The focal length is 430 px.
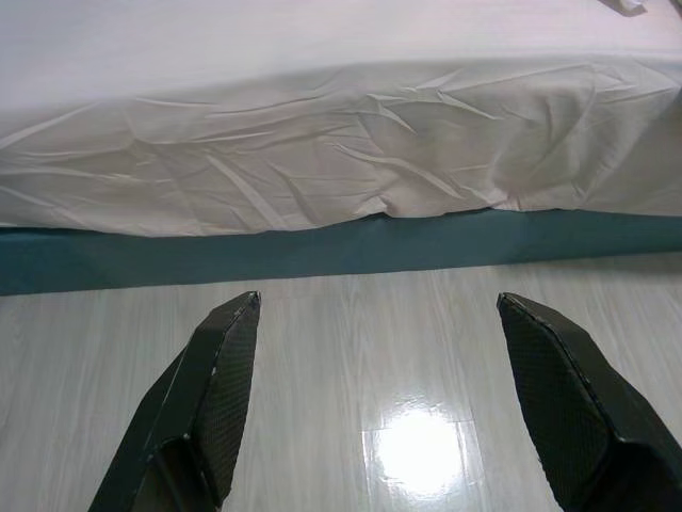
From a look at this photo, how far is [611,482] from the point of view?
0.069 metres

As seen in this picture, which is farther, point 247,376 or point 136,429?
point 247,376

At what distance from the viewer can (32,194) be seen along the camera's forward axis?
532 millimetres

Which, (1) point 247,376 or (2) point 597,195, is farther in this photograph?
(2) point 597,195

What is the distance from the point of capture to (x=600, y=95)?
48.0cm

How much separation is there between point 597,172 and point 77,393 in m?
0.865

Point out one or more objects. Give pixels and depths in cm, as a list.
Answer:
- floor (352, 352): 76.2 cm

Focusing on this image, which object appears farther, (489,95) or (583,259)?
(583,259)

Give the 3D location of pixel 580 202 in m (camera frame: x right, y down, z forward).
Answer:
(0.341, -0.074, 0.632)

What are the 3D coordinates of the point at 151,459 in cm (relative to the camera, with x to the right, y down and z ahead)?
(-2.7, 2.9, 6.1)

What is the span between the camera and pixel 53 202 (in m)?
0.544

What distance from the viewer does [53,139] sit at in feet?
1.529

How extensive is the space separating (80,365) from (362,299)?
1.652 ft

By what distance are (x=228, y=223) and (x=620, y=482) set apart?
0.574 meters

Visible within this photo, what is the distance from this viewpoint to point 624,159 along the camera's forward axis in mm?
557

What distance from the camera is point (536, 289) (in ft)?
2.737

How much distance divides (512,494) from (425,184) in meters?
0.494

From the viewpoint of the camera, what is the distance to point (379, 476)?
0.674 m
